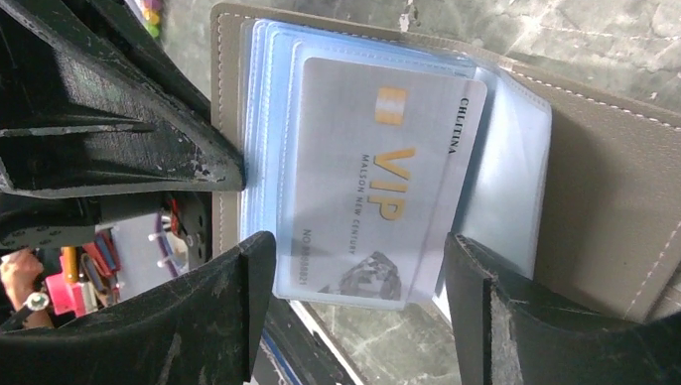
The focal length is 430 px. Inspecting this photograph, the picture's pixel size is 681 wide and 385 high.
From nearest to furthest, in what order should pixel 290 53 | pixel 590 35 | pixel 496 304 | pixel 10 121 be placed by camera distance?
1. pixel 496 304
2. pixel 590 35
3. pixel 290 53
4. pixel 10 121

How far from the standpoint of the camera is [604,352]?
0.046 metres

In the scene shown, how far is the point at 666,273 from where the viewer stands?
103mm

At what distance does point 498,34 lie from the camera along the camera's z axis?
12.7 centimetres

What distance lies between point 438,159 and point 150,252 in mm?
525

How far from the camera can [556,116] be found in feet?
0.385

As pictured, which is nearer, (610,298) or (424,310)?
(610,298)

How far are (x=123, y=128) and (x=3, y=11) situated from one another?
0.048 m

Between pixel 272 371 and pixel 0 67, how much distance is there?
253 millimetres

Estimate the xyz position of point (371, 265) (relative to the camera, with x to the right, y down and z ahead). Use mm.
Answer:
(11, 25, 145)

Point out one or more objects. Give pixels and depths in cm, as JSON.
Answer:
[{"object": "open card holder", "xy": [633, 201], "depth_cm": 10.6}, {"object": "desk", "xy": [594, 13], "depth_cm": 10.4}, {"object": "pale credit card", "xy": [374, 181], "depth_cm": 13.0}]

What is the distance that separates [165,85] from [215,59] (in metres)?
0.025

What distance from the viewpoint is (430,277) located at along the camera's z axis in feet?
0.478

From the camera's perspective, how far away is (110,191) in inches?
6.34

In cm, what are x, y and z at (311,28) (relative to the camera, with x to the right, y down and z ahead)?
(-0.9, -5.0, 13.1)

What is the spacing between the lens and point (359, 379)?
233 millimetres

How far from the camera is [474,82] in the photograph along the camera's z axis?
11.4cm

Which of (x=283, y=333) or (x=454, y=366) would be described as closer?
(x=454, y=366)
